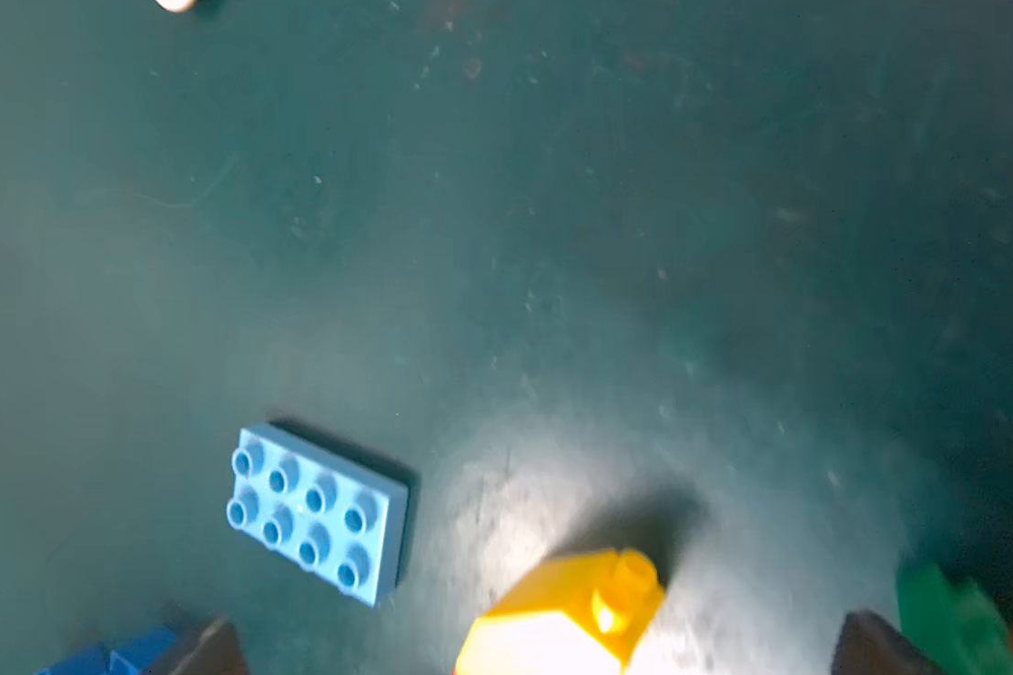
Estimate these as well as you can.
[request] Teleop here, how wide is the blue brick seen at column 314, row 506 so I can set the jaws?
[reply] Approx. 1.3 inches.
